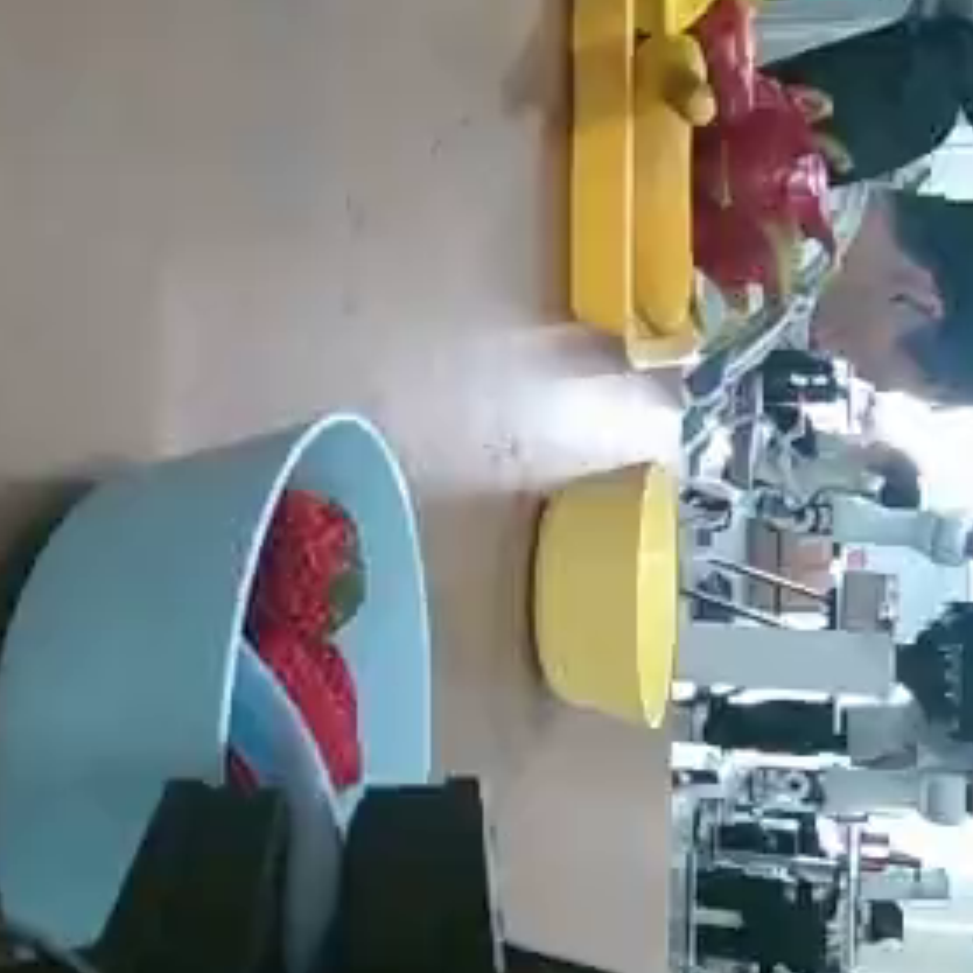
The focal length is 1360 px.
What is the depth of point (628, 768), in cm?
80.6
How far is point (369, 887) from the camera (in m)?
0.13
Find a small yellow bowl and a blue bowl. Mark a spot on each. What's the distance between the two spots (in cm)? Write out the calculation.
Small yellow bowl: at (603, 579), depth ≈ 55.0 cm
Blue bowl: at (124, 649), depth ≈ 19.8 cm
Gap in the image plane ≈ 12.4 cm
Depth gap = 55.0 − 19.8 = 35.2 cm
Total distance = √(gap in the image plane² + depth gap²) = √(12.4² + 35.2²) = 37.3 cm
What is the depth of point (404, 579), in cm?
28.7
